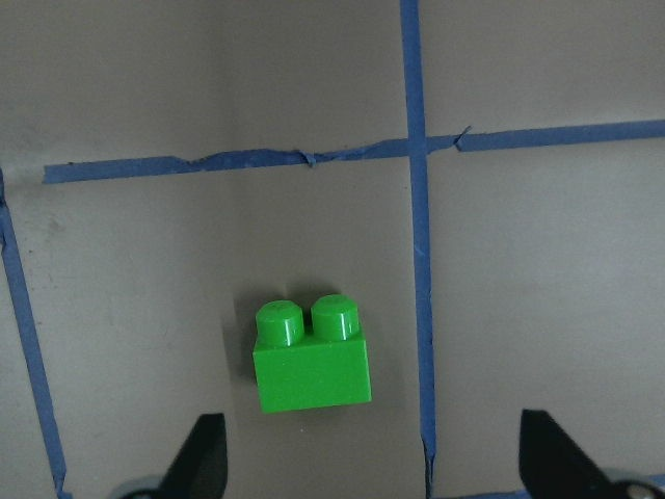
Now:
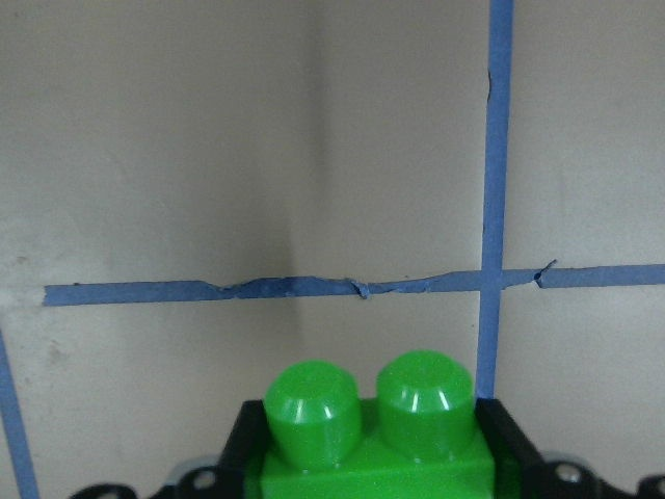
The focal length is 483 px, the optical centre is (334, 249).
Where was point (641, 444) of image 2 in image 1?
[565, 296]
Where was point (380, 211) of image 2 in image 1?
[319, 88]
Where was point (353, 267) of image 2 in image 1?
[300, 139]
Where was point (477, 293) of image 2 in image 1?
[407, 158]
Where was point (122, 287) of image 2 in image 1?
[108, 164]
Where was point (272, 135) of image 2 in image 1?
[225, 26]
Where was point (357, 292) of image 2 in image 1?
[305, 161]
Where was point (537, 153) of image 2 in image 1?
[445, 32]
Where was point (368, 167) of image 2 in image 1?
[306, 50]
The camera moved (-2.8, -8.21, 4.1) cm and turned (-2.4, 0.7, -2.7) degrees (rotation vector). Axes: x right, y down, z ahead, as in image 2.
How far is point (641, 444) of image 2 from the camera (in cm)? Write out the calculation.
Match in image 1: (565, 296)
Lens distortion: small
With the camera's turn undone = (565, 296) rotated by (2.4, -0.7, 2.7) degrees = (555, 286)
Parallax in y = 286 - 444 = -158 px
Pixels from centre = 286 - 249 = 37 px
Depth = (focal length · move down - pixels from centre · move ahead) / parallax = (483 · (-8.21) - 37 · 4.1) / (-158) = (-3965.43 - 151.7) / (-158) = -4117.13 / (-158) = 26.1 cm
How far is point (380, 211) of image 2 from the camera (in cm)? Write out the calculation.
Match in image 1: (319, 88)
Lens distortion: small
With the camera's turn undone = (319, 88) rotated by (2.4, -0.7, 2.7) degrees = (321, 64)
Parallax in y = 64 - 211 = -147 px
Pixels from centre = 64 - 249 = -185 px
Depth = (focal length · move down - pixels from centre · move ahead) / parallax = (483 · (-8.21) - (-185) · 4.1) / (-147) = (-3965.43 - (-758.5)) / (-147) = -3206.93 / (-147) = 21.8 cm
